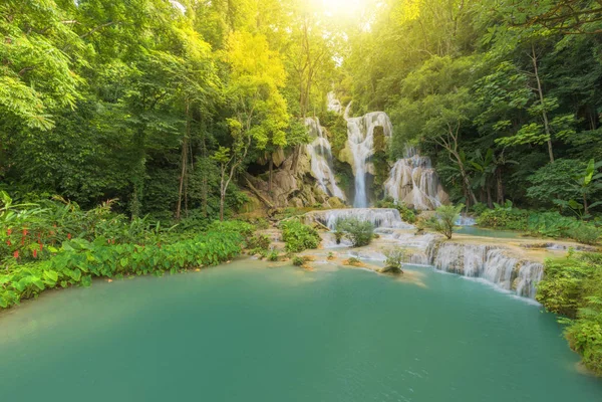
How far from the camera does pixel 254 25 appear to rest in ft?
49.0

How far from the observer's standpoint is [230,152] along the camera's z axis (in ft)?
49.3

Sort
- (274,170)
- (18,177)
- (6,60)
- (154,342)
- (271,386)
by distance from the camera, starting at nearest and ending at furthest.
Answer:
1. (271,386)
2. (154,342)
3. (6,60)
4. (18,177)
5. (274,170)

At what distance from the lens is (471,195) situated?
1440 centimetres

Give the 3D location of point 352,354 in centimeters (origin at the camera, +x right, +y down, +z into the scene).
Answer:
(65, 192, 314)

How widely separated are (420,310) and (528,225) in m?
9.02

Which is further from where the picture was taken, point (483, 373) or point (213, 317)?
point (213, 317)

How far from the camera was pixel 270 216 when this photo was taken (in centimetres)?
1454

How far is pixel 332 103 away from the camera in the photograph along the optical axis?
33.2m

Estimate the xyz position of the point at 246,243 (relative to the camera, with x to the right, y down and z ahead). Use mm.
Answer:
(-2057, 1604, 9422)

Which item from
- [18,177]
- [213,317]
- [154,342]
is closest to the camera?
[154,342]

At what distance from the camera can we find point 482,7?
491 centimetres

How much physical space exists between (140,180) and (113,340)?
7712 mm

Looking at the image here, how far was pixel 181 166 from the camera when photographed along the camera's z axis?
1229 cm

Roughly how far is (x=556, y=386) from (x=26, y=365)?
577 centimetres

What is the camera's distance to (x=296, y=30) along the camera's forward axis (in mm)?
15766

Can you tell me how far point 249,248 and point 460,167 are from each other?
1263 centimetres

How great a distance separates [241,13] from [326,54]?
5712 millimetres

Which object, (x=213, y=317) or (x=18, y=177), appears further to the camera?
(x=18, y=177)

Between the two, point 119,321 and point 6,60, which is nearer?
point 119,321

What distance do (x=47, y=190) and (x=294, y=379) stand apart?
10086mm

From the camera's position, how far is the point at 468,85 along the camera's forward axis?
13750 millimetres

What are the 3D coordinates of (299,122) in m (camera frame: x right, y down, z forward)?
(-0.09, -4.88, 15.51)
